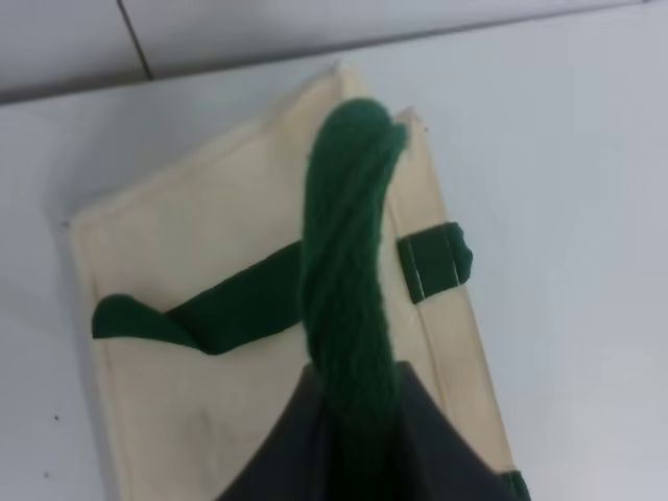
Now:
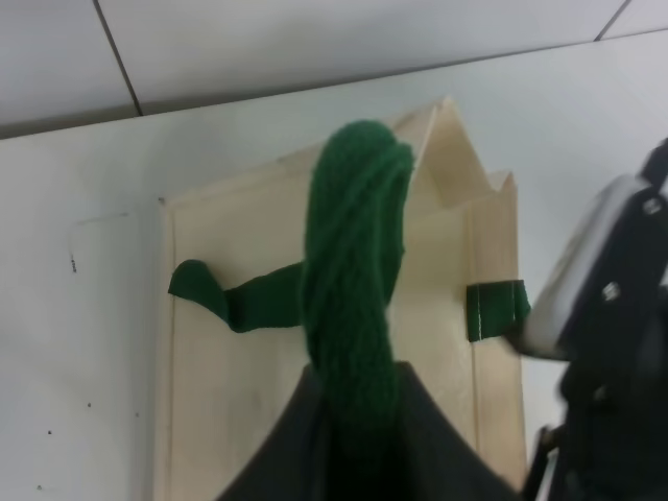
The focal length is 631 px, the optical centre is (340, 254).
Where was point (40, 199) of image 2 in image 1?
[39, 173]
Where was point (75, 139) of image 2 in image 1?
[76, 109]
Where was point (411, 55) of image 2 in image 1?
[432, 20]
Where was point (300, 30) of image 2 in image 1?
out of view
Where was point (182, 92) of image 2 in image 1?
[188, 59]
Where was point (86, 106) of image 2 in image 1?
[88, 74]
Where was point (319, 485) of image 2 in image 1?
on the gripper
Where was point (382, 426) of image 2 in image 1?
on the gripper
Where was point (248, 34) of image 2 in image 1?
out of view
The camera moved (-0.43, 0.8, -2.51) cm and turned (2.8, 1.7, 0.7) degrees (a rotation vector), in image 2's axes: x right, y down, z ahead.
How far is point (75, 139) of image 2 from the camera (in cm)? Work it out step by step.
Match in image 1: (76, 109)
Lens distortion: small
With the camera's turn undone = (76, 109) rotated by (-2.8, -1.7, -0.7) degrees = (55, 143)
Disparity in x = 55 − 75 = -20 px
Pixels from centre = 55 − 340 = -285 px
Depth = (focal length × move right − pixels from centre × move ahead) / disparity = (631 × (-0.43) − (-285) × (-2.51)) / (-20) = (-271.33 − 715.35) / (-20) = -986.68 / (-20) = 49.3 cm
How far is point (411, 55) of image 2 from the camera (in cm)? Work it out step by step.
Match in image 1: (432, 20)
Lens distortion: small
With the camera's turn undone = (432, 20) rotated by (-2.8, -1.7, -0.7) degrees = (409, 54)
Disparity in x = 409 − 411 = -2 px, too small to triangulate
Estimated depth ≈ 54.2 cm
